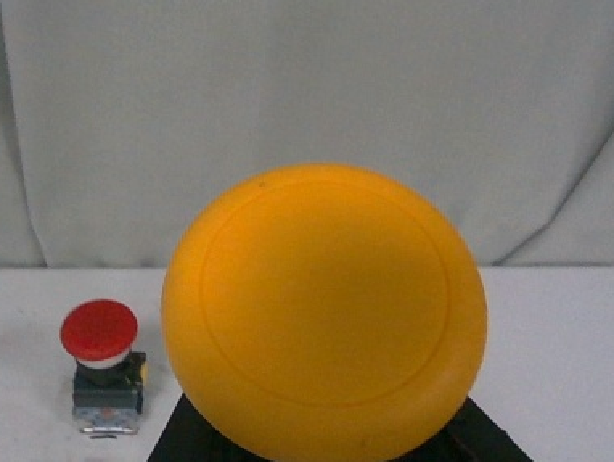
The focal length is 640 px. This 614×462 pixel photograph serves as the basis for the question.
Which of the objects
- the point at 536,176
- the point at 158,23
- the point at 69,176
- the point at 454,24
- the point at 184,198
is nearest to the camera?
the point at 158,23

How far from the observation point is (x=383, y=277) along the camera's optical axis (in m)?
0.07

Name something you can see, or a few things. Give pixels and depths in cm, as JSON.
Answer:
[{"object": "red button", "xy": [105, 363], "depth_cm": 30.3}, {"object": "yellow button", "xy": [327, 311], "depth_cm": 7.1}]

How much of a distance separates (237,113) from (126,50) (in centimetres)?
6.8

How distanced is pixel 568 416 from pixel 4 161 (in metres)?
0.36

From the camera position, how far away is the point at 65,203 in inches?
14.75

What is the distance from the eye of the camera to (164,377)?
377mm

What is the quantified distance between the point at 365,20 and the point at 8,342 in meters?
0.28

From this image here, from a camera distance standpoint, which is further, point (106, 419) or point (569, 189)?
point (569, 189)

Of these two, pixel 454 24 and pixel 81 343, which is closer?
pixel 81 343

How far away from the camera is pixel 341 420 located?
6.7 centimetres

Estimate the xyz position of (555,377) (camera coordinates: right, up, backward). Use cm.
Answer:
(15.3, -9.1, -41.9)

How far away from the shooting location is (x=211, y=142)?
1.158 feet

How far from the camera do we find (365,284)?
0.240ft

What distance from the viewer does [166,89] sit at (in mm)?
322

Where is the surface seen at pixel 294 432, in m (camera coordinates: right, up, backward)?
(-0.001, -0.021, -0.067)

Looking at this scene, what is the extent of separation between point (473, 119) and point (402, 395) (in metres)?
0.32

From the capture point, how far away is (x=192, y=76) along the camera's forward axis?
320mm
